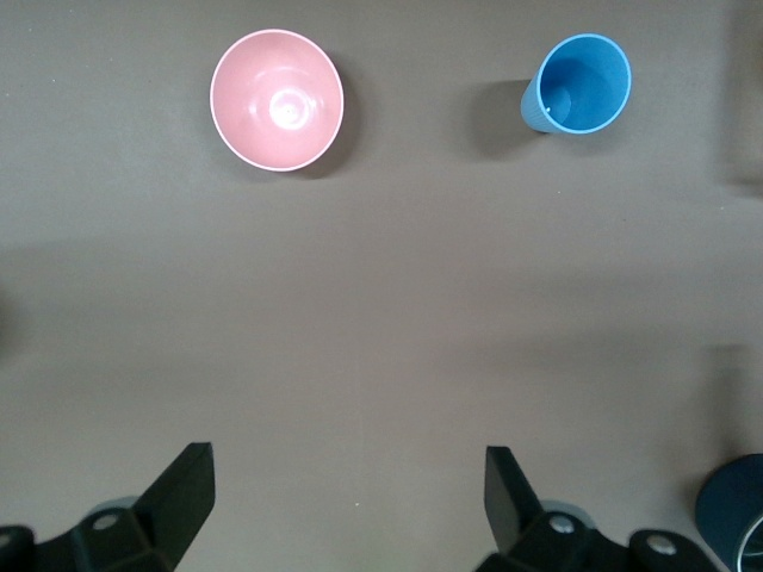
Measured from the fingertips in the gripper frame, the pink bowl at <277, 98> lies 103 millimeters to the left, 226 millimeters up and 367 millimeters forward.
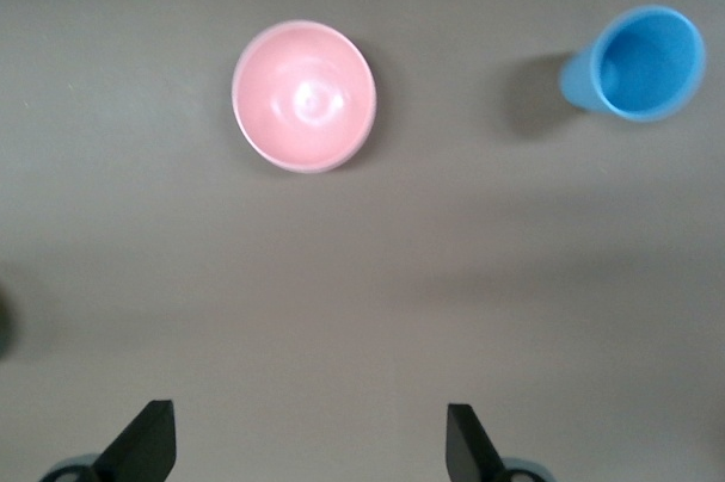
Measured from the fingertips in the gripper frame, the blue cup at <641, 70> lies 288 millimeters to the right, 190 millimeters up and 282 millimeters forward.
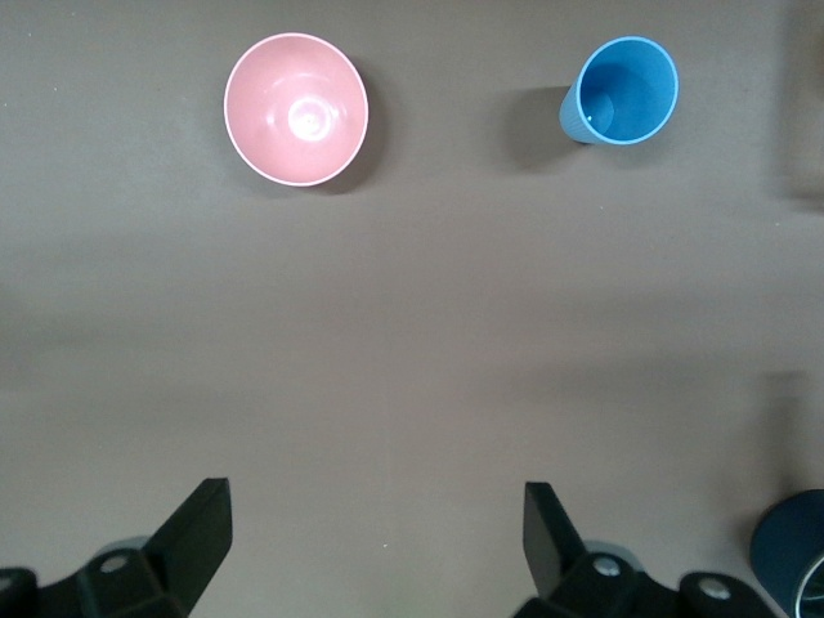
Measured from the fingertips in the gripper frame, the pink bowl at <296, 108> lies 106 millimeters to the left, 224 millimeters up and 367 millimeters forward.
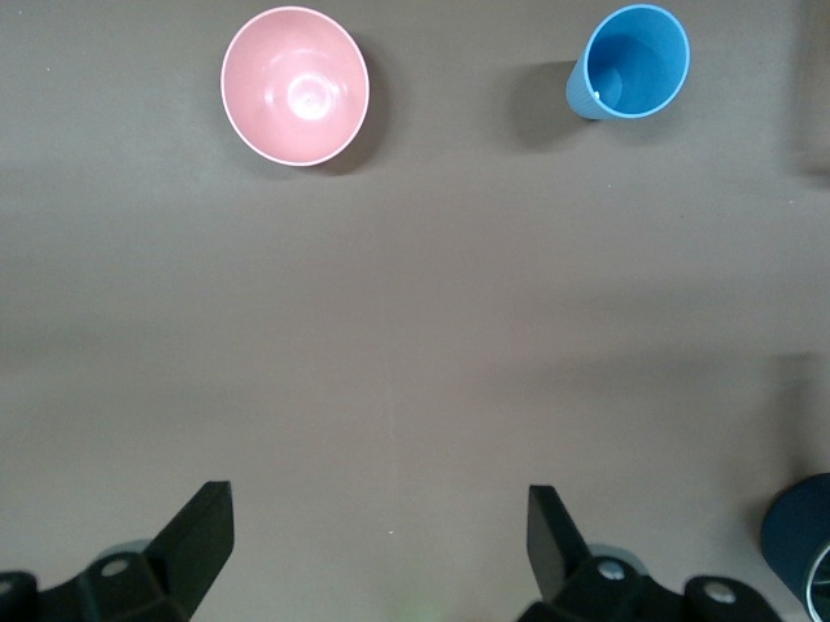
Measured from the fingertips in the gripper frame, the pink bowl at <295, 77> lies 106 millimeters to the left, 251 millimeters up and 357 millimeters forward.
